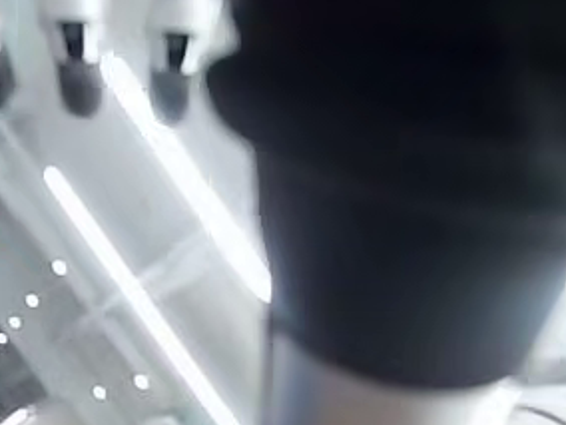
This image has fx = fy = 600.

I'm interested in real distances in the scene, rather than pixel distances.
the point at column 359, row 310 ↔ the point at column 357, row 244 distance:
0.8 centimetres
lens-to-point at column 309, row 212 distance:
6.7 centimetres
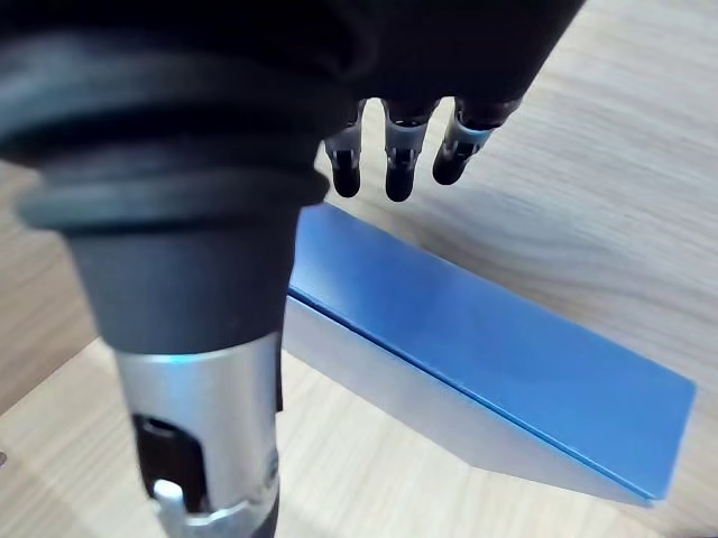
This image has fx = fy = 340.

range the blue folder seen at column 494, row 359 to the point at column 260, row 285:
9.8 centimetres
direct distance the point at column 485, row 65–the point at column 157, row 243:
6.5 centimetres
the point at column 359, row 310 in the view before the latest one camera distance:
6.8 centimetres
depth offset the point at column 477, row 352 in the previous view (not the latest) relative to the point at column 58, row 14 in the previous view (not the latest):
-11.4 centimetres
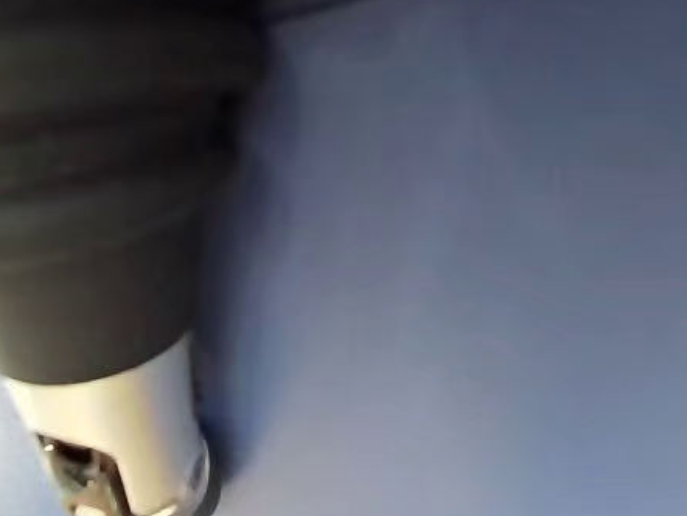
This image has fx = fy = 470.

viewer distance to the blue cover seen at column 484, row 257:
8.3 centimetres
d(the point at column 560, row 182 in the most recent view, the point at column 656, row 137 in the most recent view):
1.4 centimetres
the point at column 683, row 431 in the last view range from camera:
8.2 centimetres
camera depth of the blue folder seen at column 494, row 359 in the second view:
12.3 centimetres
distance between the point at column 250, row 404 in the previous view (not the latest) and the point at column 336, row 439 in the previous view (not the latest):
26.7 centimetres
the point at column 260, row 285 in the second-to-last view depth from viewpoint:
5.8 centimetres
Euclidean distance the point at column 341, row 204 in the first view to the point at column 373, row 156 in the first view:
0.7 centimetres
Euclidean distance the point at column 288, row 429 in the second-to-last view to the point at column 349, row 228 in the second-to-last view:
22.6 centimetres
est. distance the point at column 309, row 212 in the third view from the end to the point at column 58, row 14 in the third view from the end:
14.8 centimetres
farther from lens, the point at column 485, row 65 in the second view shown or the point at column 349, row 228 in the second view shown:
the point at column 349, row 228 in the second view shown
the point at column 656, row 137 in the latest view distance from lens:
7.6 centimetres
